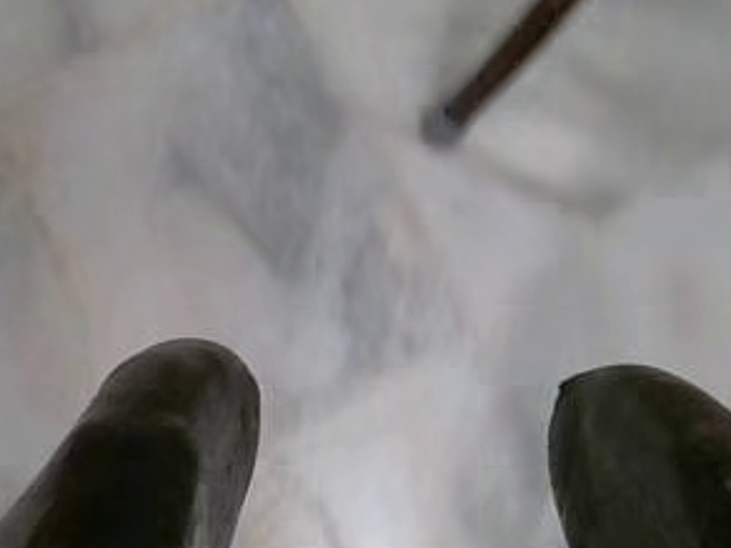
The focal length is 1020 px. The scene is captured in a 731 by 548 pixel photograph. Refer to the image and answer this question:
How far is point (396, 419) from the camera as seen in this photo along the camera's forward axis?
0.678 meters

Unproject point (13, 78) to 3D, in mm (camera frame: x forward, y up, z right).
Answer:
(647, 125, -227)

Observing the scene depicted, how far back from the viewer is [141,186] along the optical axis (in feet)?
2.155

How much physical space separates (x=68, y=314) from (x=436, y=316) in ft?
0.797

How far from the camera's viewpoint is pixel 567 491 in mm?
103

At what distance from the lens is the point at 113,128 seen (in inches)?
25.84

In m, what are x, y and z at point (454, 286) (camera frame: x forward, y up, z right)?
(0.688, -0.010, 0.059)

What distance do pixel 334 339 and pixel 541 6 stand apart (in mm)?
247

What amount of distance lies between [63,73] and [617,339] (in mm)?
411

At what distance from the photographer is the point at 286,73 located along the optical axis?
2.223 feet

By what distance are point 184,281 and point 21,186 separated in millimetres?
120

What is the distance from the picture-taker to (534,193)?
2.296 ft

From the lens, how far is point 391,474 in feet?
2.216

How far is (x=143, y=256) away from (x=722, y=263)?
401mm

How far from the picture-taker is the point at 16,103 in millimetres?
646

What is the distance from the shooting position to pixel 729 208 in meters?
0.729

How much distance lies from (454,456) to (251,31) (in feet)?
1.033

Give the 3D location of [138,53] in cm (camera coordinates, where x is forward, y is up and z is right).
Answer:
(66.2, 14.2, -14.9)
